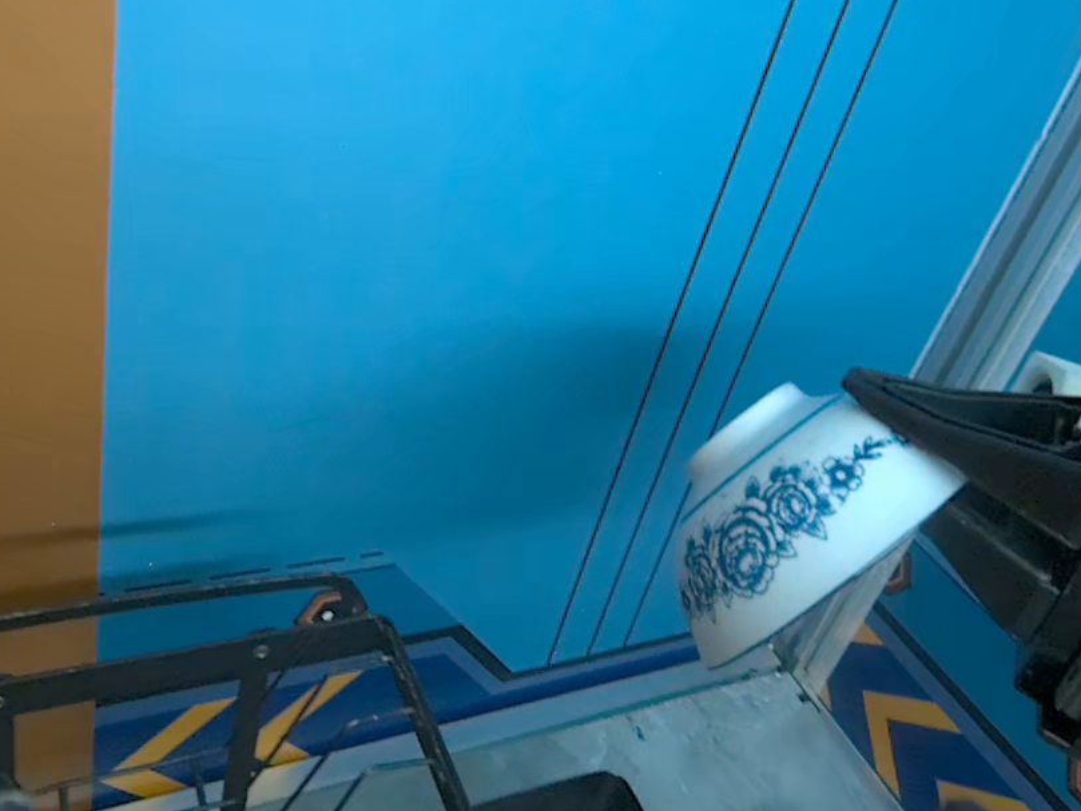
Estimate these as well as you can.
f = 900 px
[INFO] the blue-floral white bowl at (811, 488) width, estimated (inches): 3.2
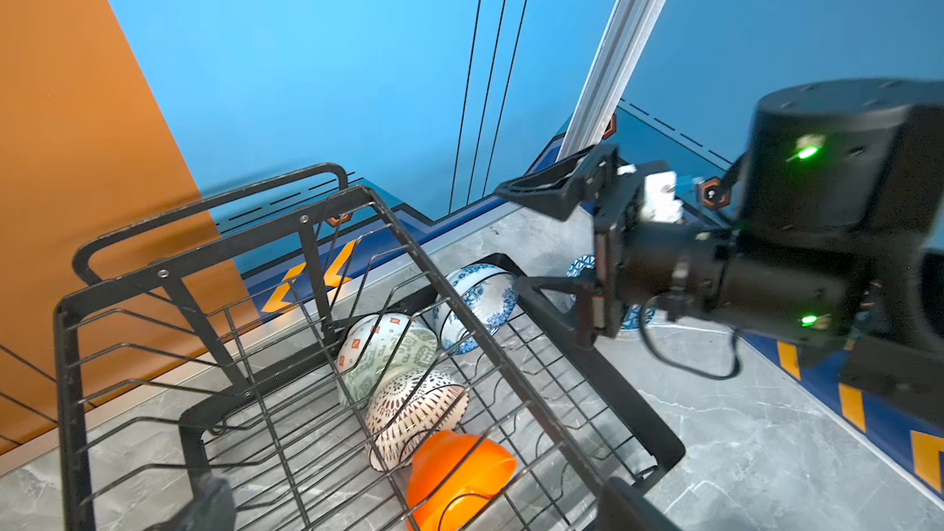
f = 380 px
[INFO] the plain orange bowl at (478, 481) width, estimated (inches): 3.5
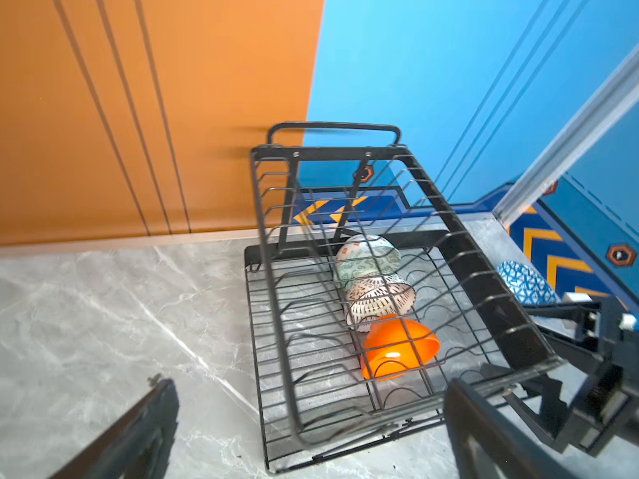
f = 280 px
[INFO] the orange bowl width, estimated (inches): 3.5
